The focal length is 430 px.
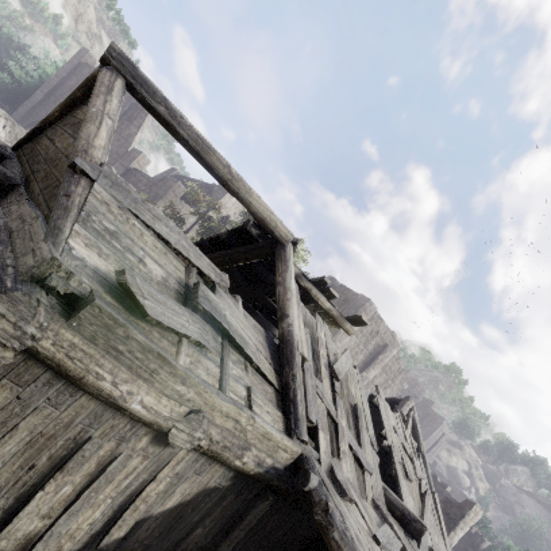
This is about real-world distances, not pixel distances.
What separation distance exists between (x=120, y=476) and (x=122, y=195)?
12.1ft

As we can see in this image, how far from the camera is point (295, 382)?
7.69m

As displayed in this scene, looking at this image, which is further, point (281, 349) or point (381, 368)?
point (381, 368)

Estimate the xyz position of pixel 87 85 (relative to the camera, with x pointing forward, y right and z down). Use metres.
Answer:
(8.38, -3.35, -3.30)

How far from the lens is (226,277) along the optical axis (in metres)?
7.62

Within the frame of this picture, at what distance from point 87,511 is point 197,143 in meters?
6.75

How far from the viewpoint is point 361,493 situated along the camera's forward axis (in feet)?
26.7

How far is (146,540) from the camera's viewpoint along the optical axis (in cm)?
583

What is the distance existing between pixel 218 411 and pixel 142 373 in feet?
4.35

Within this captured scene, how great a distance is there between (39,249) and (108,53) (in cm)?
472

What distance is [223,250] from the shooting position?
12541mm

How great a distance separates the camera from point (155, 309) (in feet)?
17.2

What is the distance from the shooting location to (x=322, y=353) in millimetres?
9770

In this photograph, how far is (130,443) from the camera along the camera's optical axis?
523 cm

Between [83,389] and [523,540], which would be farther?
[523,540]

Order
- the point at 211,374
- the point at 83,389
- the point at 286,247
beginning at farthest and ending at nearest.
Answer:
the point at 286,247
the point at 211,374
the point at 83,389

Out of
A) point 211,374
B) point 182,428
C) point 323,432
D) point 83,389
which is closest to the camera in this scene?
point 83,389

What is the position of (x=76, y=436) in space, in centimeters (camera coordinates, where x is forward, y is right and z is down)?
(483, -228, 187)

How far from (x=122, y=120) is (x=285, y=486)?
39728 millimetres

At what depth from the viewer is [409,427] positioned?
46.4 feet

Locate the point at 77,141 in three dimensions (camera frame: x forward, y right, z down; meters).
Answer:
(6.36, -2.71, -1.79)

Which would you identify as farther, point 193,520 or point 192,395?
point 193,520

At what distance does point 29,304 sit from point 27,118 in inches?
1869
